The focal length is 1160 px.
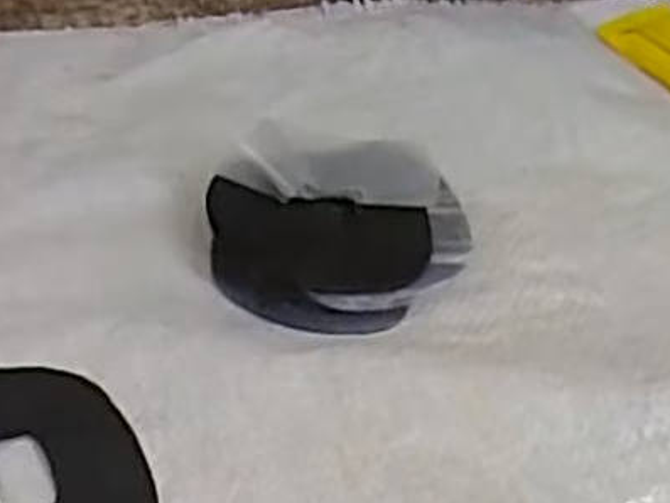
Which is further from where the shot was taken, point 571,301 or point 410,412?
point 571,301

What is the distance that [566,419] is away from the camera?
1.312 feet

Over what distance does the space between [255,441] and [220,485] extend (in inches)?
0.80

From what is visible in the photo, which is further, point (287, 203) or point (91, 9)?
point (91, 9)

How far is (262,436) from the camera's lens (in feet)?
1.248

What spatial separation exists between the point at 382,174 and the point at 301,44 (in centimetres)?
12.5

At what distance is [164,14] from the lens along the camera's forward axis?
0.563 metres

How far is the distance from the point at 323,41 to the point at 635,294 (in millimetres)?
193

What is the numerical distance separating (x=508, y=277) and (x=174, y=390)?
0.474 feet

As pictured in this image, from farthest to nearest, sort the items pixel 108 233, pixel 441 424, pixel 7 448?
pixel 108 233 → pixel 441 424 → pixel 7 448

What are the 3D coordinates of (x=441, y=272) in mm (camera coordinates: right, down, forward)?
(39, 8, 438)

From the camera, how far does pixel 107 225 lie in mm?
442

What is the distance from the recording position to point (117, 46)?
52.9 cm

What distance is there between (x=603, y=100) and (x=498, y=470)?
0.231m

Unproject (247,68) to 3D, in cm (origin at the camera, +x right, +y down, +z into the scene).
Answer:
(-4.0, -8.4, 53.0)

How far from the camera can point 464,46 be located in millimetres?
574

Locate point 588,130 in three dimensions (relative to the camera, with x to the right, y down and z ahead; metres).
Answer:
(0.113, -0.055, 0.533)

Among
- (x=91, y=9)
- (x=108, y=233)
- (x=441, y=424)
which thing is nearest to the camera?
(x=441, y=424)

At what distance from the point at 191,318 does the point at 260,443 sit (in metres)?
0.057

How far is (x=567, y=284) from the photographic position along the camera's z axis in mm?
461

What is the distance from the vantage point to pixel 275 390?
15.53 inches

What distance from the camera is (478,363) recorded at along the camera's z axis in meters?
0.413
